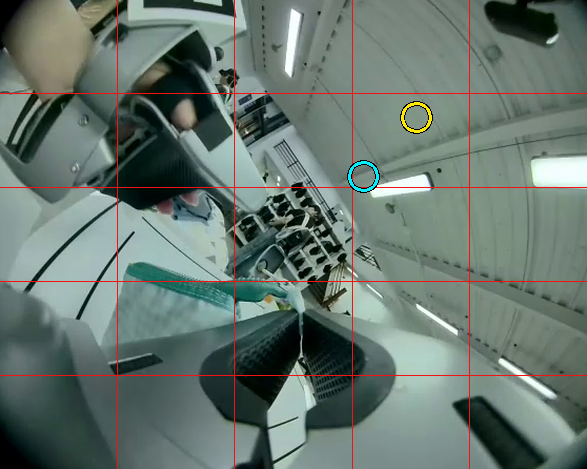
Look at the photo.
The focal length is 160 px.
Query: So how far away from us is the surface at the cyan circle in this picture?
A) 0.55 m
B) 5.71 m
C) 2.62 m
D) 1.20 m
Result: C
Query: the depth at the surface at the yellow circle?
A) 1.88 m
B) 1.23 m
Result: B
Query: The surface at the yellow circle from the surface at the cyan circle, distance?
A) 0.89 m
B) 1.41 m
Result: B
